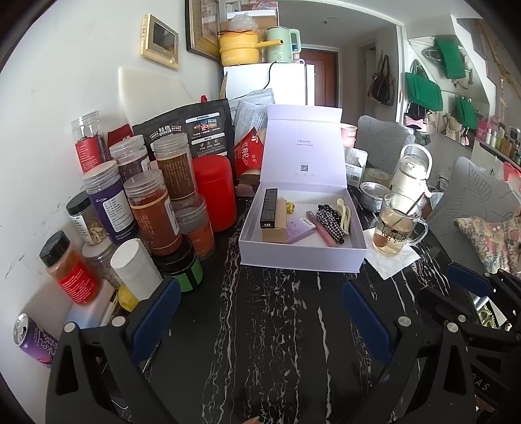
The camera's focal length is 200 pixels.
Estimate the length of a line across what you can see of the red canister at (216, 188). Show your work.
Real span ≈ 16.5 cm
Edges: (209, 155), (225, 229)
Span in the image = √((225 − 209)² + (229 − 155)²) = 76 px
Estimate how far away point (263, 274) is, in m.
0.343
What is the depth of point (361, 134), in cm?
87.3
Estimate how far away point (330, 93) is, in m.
3.143
